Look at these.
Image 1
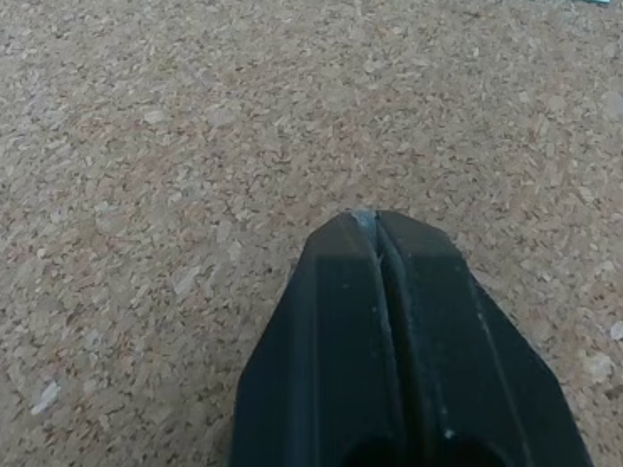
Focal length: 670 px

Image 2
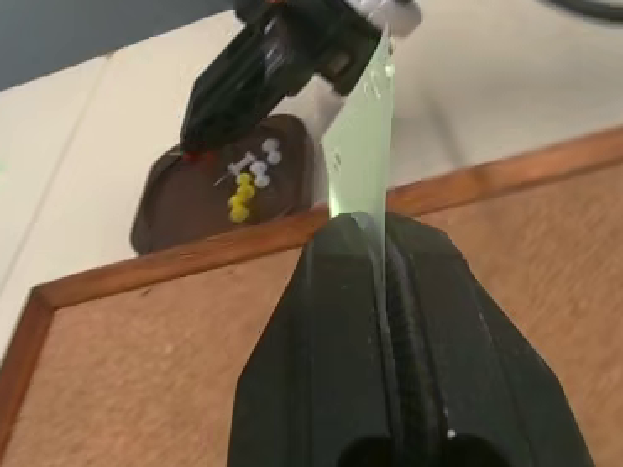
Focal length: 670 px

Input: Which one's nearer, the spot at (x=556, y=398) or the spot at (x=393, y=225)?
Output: spot at (x=556, y=398)
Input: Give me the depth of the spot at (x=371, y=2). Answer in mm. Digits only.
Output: 238
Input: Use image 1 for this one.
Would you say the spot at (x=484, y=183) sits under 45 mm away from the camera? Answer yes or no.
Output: no
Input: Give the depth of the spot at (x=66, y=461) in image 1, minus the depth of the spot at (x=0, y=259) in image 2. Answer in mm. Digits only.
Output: -281
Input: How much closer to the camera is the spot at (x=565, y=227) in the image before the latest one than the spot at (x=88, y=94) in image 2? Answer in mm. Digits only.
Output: 384
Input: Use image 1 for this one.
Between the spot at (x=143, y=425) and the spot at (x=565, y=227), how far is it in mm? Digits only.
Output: 71
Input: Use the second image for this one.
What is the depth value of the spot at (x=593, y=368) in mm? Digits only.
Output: 190
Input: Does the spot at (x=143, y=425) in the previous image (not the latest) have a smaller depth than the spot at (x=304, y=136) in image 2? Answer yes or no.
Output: yes
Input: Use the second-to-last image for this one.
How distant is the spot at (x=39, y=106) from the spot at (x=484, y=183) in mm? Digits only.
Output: 84
